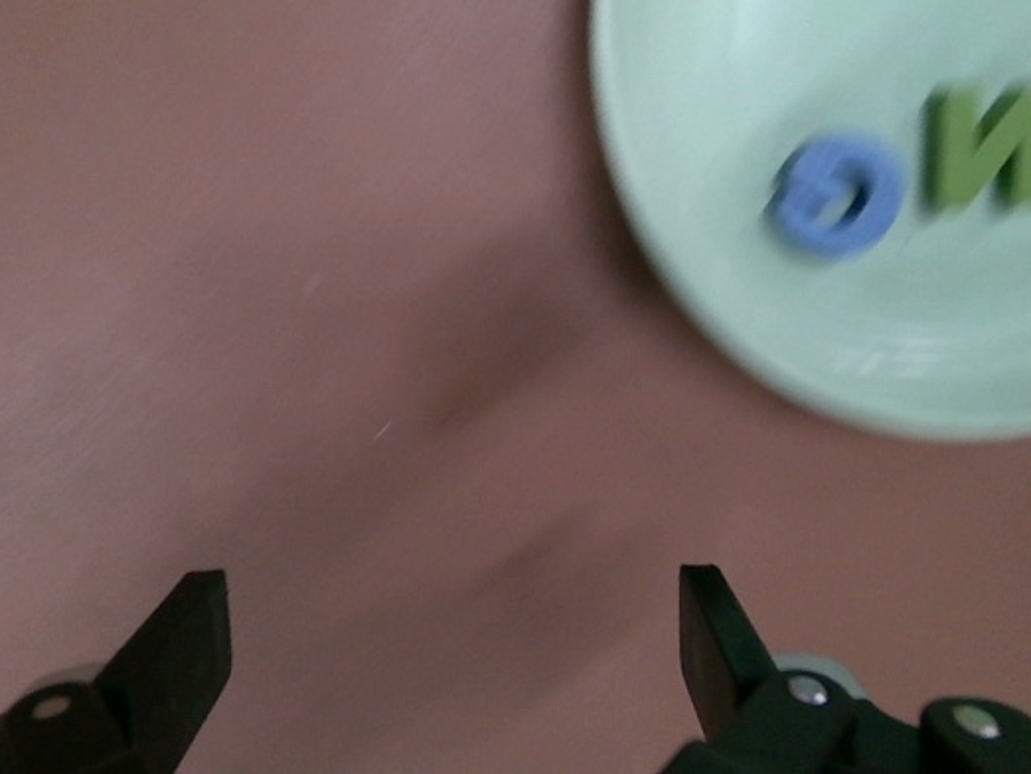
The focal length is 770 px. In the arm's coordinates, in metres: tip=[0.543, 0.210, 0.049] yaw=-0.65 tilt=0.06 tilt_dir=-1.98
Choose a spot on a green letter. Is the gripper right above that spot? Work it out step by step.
Green letter: pixel (1006, 147)
Where the gripper would land: (461, 480)
Offset right in the picture ≈ 0.144 m
Offset up in the picture ≈ 0.092 m
Picture right, in the arm's axes = (cos(yaw), sin(yaw)) = (cos(-0.65), sin(-0.65)) = (0.796, -0.605)
Picture up, in the arm's axes = (-sin(yaw), cos(yaw)) = (0.605, 0.796)
Move = offset right · picture right + offset up · picture up = 0.144 · (0.796, -0.605) + 0.092 · (0.605, 0.796) = (0.170, -0.014) m
New position = tip + move = (0.543, 0.210) + (0.170, -0.014) = (0.713, 0.196) m
Length of the move = √(0.170² + (-0.014)²) = 0.171 m
Lined up (within 0.02 m)? 0.171 ≥ 0.02, so no
